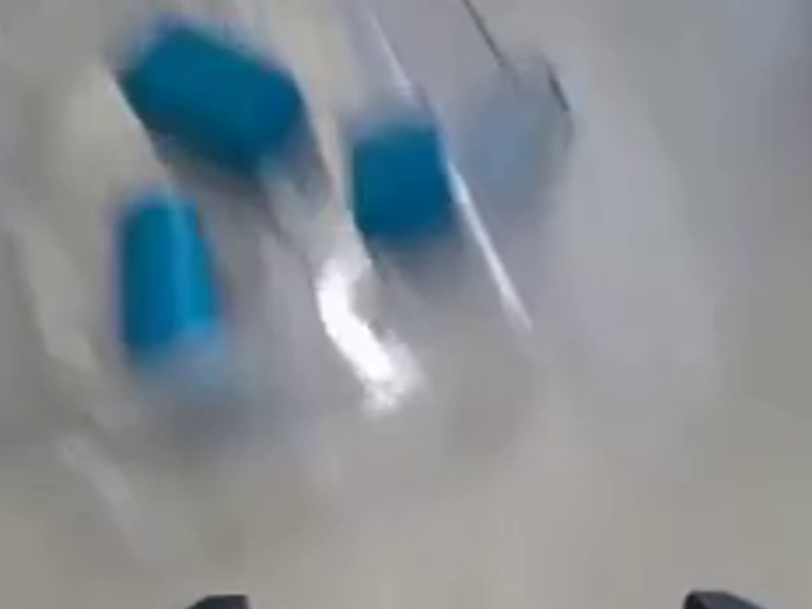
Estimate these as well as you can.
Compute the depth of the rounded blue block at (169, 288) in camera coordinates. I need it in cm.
32.7 centimeters.
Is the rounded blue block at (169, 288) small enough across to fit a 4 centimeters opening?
Yes.
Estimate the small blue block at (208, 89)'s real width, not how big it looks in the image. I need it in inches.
1.5 inches.
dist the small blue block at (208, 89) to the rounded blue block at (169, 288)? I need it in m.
0.077 meters.
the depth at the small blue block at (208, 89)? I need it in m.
0.362 meters.
